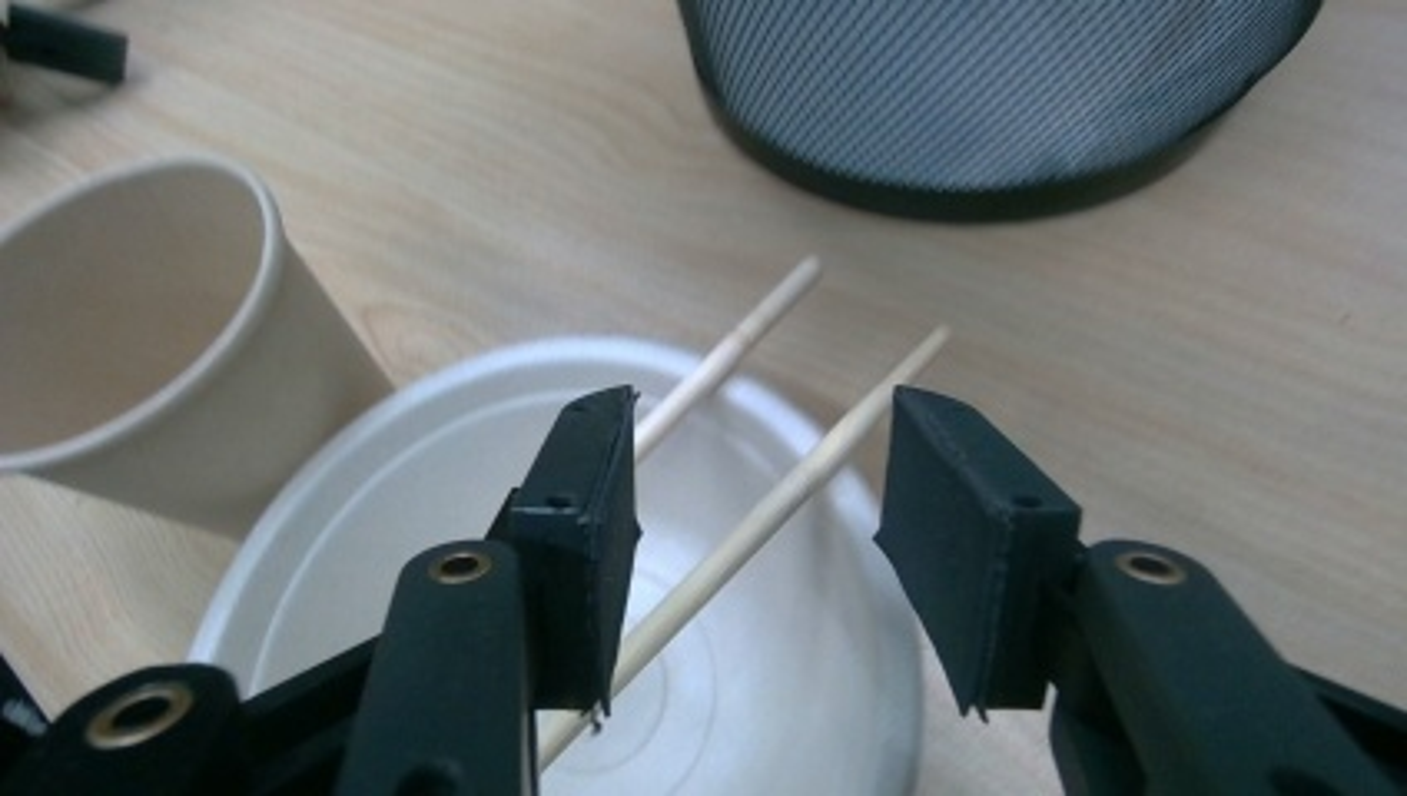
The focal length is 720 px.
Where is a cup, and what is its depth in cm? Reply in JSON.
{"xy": [177, 412], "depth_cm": 12.5}
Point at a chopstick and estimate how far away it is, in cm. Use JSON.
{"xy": [798, 283], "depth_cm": 22.0}
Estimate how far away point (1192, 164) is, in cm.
22.1
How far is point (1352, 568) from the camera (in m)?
0.159
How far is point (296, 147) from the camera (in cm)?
29.5
